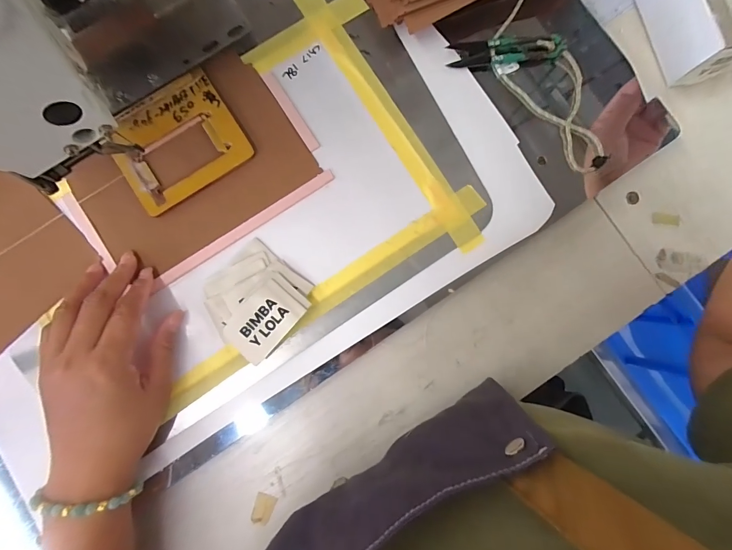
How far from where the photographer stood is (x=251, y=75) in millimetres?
307

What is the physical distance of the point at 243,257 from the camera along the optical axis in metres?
0.288

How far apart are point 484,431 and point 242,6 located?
0.388 m

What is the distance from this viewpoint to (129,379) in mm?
243

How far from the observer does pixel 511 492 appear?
170 mm

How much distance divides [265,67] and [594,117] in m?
0.393

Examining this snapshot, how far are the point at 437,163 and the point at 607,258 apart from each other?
0.178m

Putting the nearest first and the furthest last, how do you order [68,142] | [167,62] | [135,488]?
[68,142] < [135,488] < [167,62]

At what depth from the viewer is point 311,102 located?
306mm

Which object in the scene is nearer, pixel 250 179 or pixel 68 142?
pixel 68 142

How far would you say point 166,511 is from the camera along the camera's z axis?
0.288 m

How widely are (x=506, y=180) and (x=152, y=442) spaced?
366 millimetres

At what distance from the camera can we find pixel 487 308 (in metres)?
0.307

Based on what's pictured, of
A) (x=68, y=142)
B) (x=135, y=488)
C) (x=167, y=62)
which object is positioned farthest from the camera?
(x=167, y=62)

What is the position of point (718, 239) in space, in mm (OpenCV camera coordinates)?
(326, -32, 315)

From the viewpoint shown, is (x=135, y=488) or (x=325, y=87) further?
(x=325, y=87)

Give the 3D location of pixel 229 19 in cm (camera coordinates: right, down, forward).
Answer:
(-11.8, -22.1, 29.4)

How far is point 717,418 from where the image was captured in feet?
0.744

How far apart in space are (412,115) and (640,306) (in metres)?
0.269

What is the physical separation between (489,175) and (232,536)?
0.384 metres

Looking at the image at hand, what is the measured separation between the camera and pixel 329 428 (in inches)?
11.95

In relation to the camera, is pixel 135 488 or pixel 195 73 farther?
pixel 195 73

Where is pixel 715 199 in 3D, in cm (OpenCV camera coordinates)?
(32.8, -7.1, 31.9)
